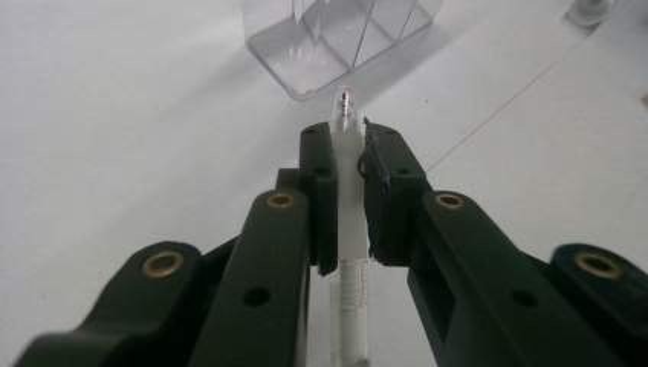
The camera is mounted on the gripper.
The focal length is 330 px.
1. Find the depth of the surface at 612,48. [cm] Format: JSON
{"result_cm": 25.1}
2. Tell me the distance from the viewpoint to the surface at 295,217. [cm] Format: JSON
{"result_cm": 7.3}
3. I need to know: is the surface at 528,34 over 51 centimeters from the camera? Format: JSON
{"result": false}
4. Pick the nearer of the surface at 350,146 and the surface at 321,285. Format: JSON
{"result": "surface at 350,146"}
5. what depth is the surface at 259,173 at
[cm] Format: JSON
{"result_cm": 17.7}
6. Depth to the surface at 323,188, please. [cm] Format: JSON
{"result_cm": 8.5}
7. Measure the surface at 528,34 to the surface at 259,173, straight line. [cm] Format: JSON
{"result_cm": 22.5}
